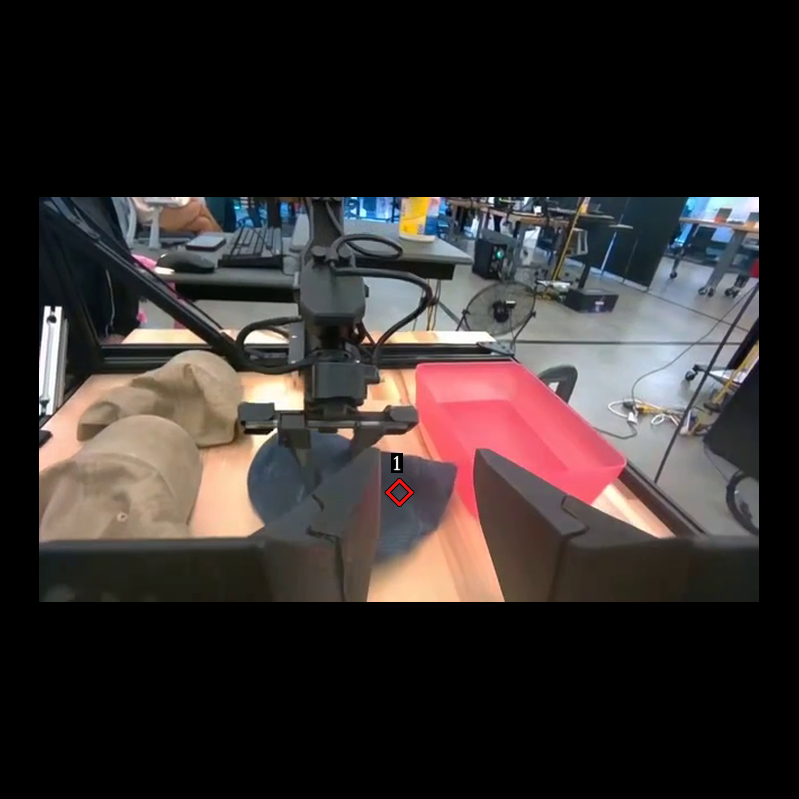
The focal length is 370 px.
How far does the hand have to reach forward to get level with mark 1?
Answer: Approximately 24.3 centimeters.
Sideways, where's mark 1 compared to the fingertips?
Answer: 0.8 centimeters left.
